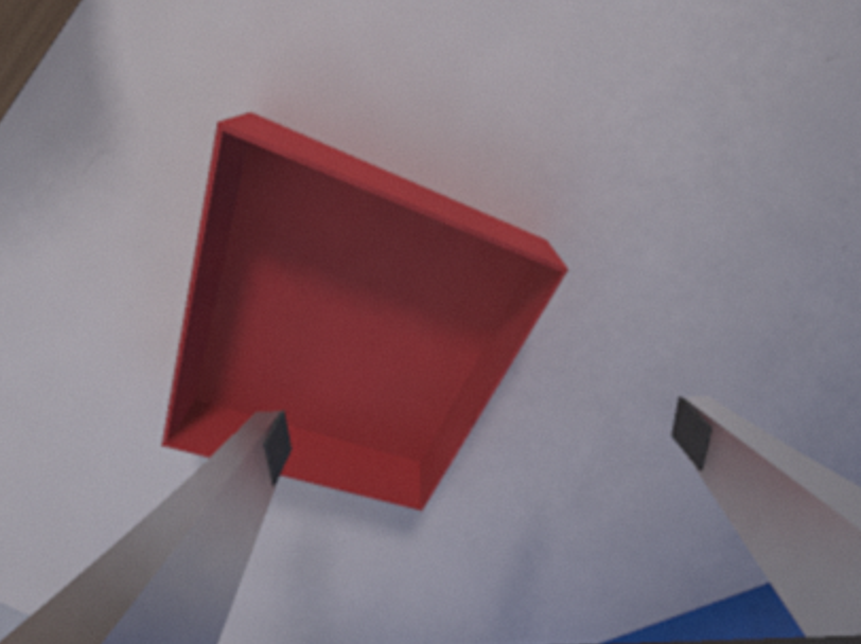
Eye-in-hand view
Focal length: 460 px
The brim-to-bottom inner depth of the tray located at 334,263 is 2.7 centimetres.
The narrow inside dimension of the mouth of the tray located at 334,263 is 10.2 centimetres.
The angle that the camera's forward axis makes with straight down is 28 deg.
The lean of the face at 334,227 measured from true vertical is 90 deg.
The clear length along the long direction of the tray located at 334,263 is 11.6 centimetres.
